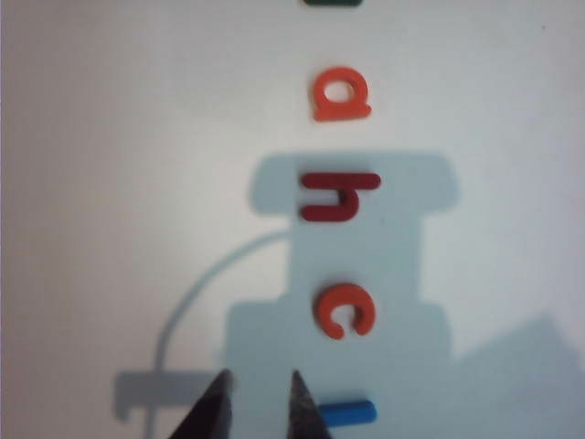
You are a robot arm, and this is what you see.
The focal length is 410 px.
* **side shift to align with the small orange-red rounded letter magnet at (354, 109):** Right 3cm.
* **Aim at the small orange-red rounded letter magnet at (354, 109) image vertical direction:** Up.
* **fingertips to the small orange-red rounded letter magnet at (354, 109) along approach axis:** 11cm.
